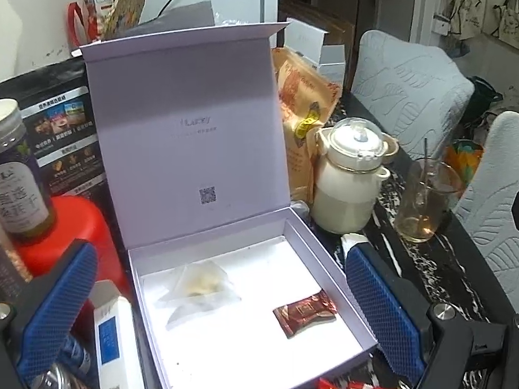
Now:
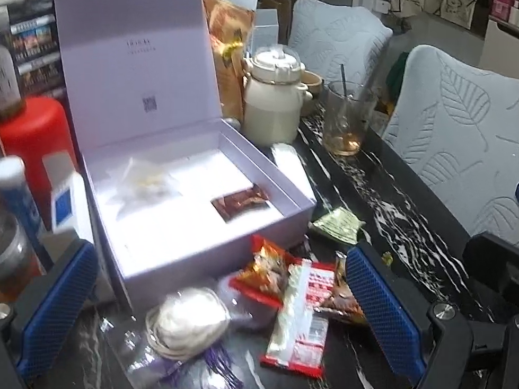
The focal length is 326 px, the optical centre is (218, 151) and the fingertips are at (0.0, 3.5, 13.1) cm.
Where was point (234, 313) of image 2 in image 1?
out of view
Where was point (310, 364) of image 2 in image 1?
out of view
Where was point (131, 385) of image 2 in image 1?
out of view
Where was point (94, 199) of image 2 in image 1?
[142, 309]
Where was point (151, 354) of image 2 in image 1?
out of view
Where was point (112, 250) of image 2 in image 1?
[163, 372]
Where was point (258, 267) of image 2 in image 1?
out of view
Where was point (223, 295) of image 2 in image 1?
out of view
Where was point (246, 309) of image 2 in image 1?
out of view
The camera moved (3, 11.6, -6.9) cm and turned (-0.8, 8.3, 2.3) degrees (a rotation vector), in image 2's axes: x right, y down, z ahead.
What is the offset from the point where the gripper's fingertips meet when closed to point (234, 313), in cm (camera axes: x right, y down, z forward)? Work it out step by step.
Same point in image 1: out of view, so can't triangulate
Depth ~ 27.2 cm
Right of the camera ~ 1.5 cm
Down from the camera ~ 14.9 cm
From the fingertips = (right, down, depth) - fingertips = (1.5, 14.9, 27.2) - (0.0, 3.5, 13.1) = (1.5, 11.4, 14.1) cm
Between the fingers? no
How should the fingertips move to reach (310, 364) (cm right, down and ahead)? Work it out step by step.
Same point in image 1: out of view, so can't triangulate
Depth ~ 24.0 cm
Right of the camera ~ 8.3 cm
Down from the camera ~ 19.3 cm
From the fingertips = (right, down, depth) - fingertips = (8.3, 19.3, 24.0) - (0.0, 3.5, 13.1) = (8.3, 15.8, 10.9) cm
Between the fingers? no
